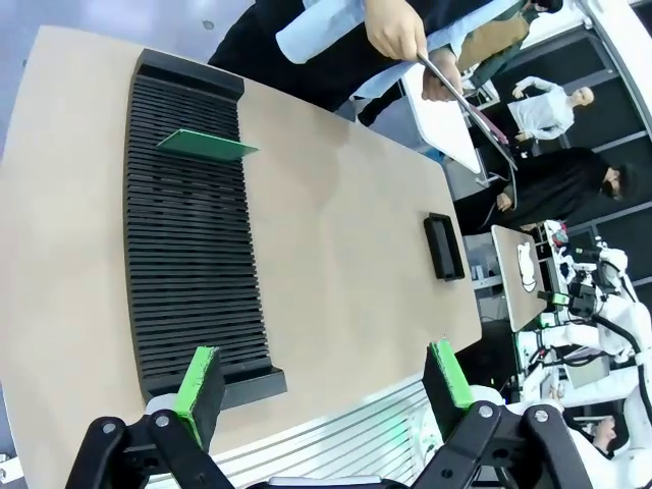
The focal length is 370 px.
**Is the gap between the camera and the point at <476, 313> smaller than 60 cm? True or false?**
False.

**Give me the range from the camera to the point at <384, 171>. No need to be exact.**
89 cm.

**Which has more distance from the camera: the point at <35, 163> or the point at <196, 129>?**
The point at <196, 129>.

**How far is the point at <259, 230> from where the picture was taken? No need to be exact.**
56 cm.

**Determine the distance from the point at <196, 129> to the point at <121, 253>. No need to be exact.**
21 cm.

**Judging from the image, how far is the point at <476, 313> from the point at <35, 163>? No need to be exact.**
117 cm.

